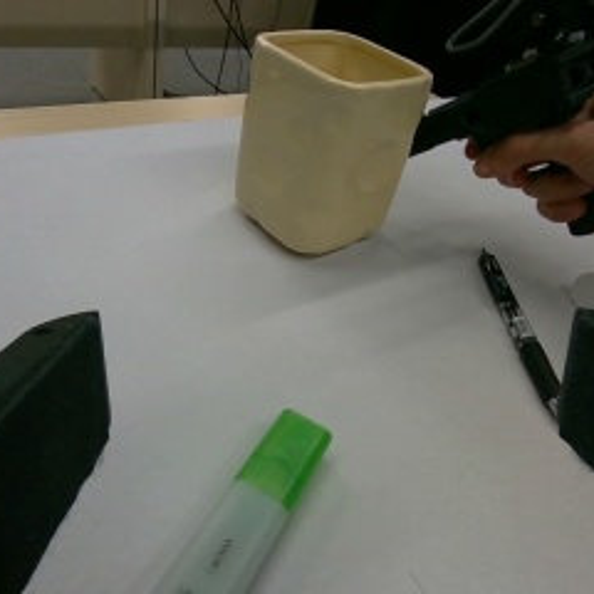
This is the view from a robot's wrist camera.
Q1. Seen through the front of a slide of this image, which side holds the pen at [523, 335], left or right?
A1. right

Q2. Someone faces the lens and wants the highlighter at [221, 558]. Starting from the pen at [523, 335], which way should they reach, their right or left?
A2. right

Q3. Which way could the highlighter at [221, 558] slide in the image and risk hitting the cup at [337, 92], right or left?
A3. right

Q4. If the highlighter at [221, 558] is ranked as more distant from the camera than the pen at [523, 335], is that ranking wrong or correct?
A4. wrong

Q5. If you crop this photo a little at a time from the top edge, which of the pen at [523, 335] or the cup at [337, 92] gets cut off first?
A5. the cup

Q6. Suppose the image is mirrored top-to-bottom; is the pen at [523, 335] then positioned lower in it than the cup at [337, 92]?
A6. no

